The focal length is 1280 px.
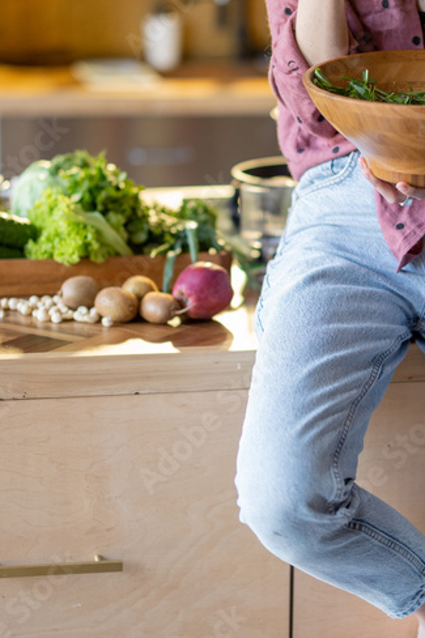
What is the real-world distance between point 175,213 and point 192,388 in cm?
37

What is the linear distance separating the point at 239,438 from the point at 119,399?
0.15 m

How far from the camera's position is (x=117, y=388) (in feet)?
5.04

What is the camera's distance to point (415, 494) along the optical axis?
1618 millimetres

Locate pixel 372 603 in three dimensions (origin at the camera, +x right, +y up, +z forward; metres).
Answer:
(0.19, -0.34, 1.54)

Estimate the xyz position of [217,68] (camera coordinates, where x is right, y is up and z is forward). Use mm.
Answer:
(16, 791, 4026)

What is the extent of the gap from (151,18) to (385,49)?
8.28 feet

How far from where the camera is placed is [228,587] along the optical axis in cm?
161

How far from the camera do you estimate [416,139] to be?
130cm

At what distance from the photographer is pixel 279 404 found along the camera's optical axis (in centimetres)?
138

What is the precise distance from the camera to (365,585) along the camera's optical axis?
1463mm

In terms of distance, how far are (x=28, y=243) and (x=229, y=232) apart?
0.35m

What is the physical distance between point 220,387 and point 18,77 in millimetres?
2433

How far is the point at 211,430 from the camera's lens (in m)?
1.56

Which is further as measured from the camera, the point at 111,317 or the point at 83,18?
the point at 83,18

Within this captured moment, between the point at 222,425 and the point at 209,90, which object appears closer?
the point at 222,425

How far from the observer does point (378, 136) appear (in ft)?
4.32

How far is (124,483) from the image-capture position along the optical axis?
61.5 inches

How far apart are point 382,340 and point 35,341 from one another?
42 centimetres

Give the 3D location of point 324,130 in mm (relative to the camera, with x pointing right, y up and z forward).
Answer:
(137, 231, 1556)

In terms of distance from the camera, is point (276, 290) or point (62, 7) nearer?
point (276, 290)
